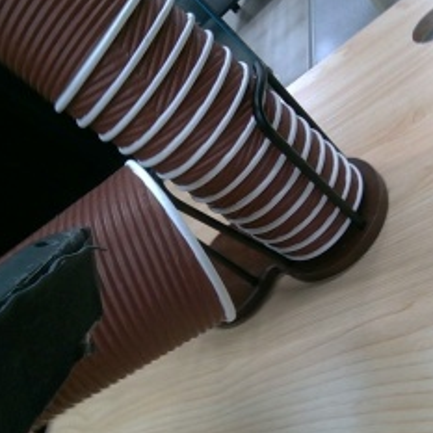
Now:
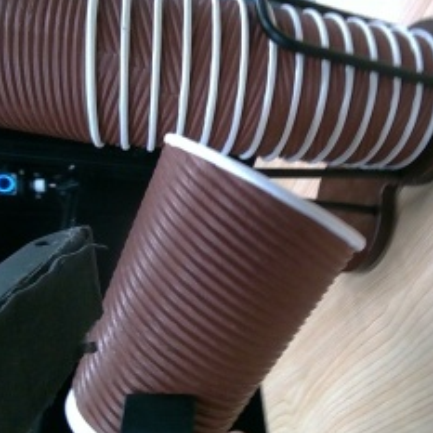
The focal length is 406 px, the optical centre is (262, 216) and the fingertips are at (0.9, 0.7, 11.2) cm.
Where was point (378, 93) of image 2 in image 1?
[307, 199]
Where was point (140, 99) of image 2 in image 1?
[125, 100]
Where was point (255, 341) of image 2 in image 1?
[121, 357]
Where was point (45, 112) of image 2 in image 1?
[31, 58]
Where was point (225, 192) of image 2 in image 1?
[162, 234]
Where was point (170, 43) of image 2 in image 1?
[176, 73]
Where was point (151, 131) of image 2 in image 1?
[117, 128]
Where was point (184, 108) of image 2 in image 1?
[157, 128]
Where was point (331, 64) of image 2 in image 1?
[286, 159]
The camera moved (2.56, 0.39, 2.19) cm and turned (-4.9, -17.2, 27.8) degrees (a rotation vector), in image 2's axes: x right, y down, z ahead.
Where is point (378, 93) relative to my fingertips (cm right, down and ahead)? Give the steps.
Match in image 1: (307, 199)
Lens distortion: small
Without the rotation = (307, 199) rotated by (4.9, 17.2, -27.8) degrees = (411, 111)
Shift in x = 411 - 378 = 33 px
Pixels from centre = 411 - 262 = 149 px
Depth = (focal length × move right - pixels from centre × move ahead) / shift = (406 × 2.56 - 149 × 2.19) / 33 = (1039.36 - 326.31) / 33 = 713.05 / 33 = 21.6 cm
Right of the camera = (x - centre x) × depth / focal length = (378 - 262) × 21.6 / 406 = 6.2 cm
Down from the camera = (y - centre y) × depth / focal length = (93 - 216) × 21.6 / 406 = -6.5 cm
Offset = (right, down, depth) - fingertips = (6.2, -6.5, 21.6) - (0.9, 0.7, 11.2) = (5.3, -7.2, 10.4) cm
Would the fingertips close on that exact spot? no
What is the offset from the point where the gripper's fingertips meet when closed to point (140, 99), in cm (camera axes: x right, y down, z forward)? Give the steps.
Match in image 1: (125, 100)
Lens distortion: small
Without the rotation = (125, 100) rotated by (4.9, 17.2, -27.8) degrees = (202, 118)
Shift in x = 202 - 140 = 62 px
Pixels from centre = 202 - 262 = -60 px
Depth = (focal length × move right - pixels from centre × move ahead) / shift = (406 × 2.56 - (-60) × 2.19) / 62 = (1039.36 - (-131.4)) / 62 = 1170.76 / 62 = 18.9 cm
Right of the camera = (x - centre x) × depth / focal length = (140 - 262) × 18.9 / 406 = -5.7 cm
Down from the camera = (y - centre y) × depth / focal length = (99 - 216) × 18.9 / 406 = -5.4 cm
Offset = (right, down, depth) - fingertips = (-5.7, -5.4, 18.9) - (0.9, 0.7, 11.2) = (-6.6, -6.1, 7.7) cm
Would the fingertips close on that exact spot? no
